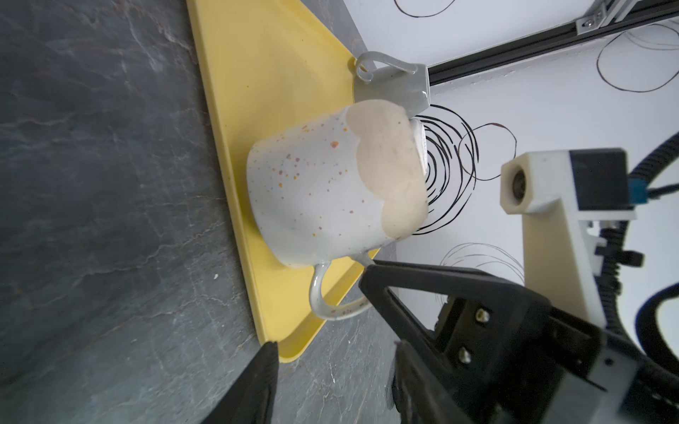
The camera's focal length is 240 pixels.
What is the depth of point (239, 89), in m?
0.160
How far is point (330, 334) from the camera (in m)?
0.256
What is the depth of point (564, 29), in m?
0.467
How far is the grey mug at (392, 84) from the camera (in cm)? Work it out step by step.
Real span ≈ 10.6 cm
Opposite edges: (356, 74), (429, 94)
Span in the image = √((429 − 356)² + (94 − 74)²) = 76 px
Distance = focal length × real span / span in the image = 240 × 10.6 / 76 = 33.5 cm
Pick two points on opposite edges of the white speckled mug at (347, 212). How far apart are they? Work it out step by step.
Real span ≈ 9.5 cm
Opposite edges: (266, 243), (424, 183)
Span in the image = √((424 − 266)² + (243 − 183)²) = 169 px
